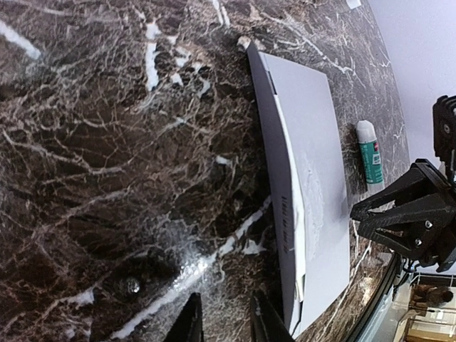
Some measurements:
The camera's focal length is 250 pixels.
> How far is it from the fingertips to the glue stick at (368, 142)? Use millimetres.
Around 238 mm
